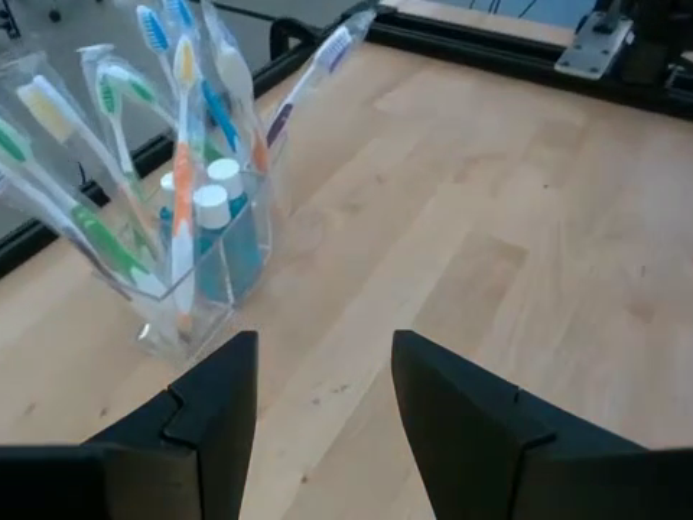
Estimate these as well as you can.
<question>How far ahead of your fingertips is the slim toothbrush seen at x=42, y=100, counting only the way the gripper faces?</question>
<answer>~0.14m</answer>
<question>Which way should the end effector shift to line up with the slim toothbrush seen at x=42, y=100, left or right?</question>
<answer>left</answer>
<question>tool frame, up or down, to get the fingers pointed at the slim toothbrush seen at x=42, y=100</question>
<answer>up</answer>
